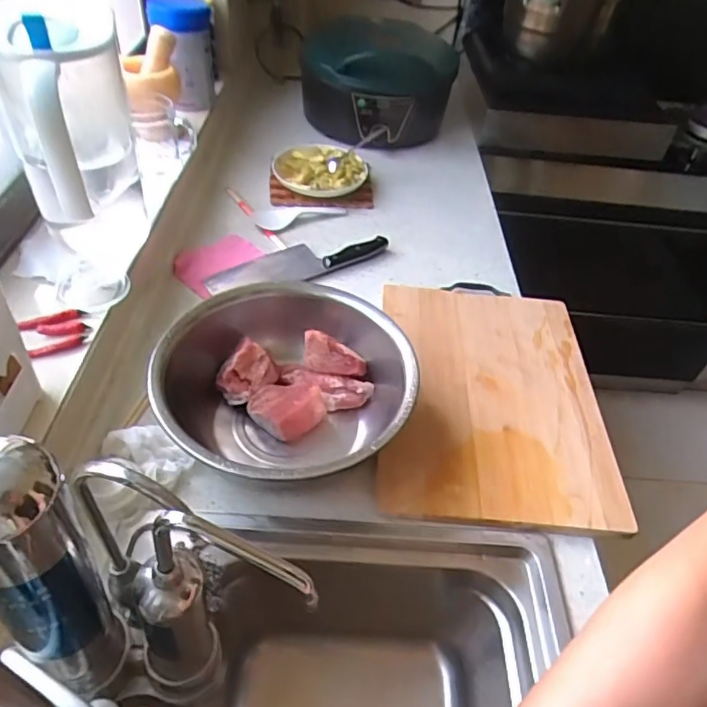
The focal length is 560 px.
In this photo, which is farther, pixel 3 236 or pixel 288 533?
pixel 3 236

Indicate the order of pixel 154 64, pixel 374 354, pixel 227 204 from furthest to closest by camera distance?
1. pixel 227 204
2. pixel 154 64
3. pixel 374 354

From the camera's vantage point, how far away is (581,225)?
150.2cm

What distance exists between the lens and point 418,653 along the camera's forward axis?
661mm

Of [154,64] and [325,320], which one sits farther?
[154,64]

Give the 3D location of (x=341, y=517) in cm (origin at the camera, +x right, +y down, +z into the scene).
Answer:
(-1.2, 17.1, 58.0)

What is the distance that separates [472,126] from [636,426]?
3.774 ft

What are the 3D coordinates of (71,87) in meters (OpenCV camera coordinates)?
(-0.275, -0.259, 0.542)

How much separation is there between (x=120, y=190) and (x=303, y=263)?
0.29m

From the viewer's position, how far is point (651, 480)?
5.458 ft

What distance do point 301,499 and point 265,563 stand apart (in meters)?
0.30

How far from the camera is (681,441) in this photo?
175.7 cm

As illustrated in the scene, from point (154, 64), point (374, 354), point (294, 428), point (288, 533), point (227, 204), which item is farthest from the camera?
point (227, 204)

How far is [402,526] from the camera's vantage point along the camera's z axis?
0.57 metres

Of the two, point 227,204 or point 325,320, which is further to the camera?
point 227,204

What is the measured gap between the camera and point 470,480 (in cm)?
60.1

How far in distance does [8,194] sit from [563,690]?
719 mm

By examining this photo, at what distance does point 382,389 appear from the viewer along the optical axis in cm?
68.3

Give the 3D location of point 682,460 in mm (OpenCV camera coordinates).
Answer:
(1007, 328, 1706)

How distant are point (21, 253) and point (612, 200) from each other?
53.60 inches

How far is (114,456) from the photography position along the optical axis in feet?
1.91

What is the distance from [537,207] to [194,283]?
970 mm

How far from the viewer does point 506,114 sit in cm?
121.8
